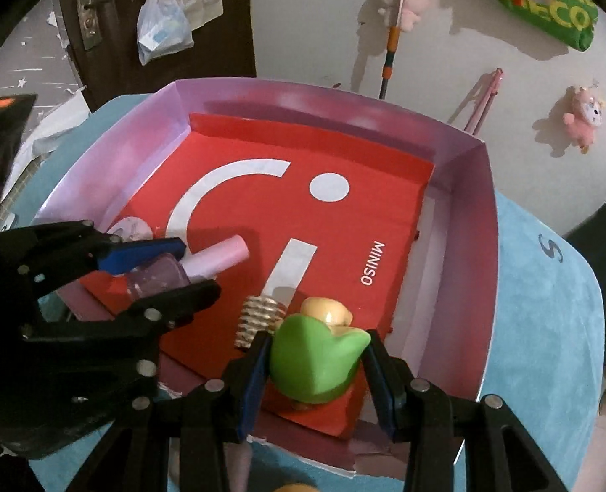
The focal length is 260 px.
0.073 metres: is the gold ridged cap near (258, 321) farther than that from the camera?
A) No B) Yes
B)
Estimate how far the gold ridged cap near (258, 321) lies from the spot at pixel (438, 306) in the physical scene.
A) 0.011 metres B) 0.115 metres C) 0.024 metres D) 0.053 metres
B)
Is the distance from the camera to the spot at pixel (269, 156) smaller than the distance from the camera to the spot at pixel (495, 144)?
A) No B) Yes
B)
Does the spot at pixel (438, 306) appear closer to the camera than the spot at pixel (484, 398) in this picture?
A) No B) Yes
A)
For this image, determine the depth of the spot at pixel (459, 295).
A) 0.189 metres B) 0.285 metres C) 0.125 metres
C)
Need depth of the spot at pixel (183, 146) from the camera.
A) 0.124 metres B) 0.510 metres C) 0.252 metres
C)
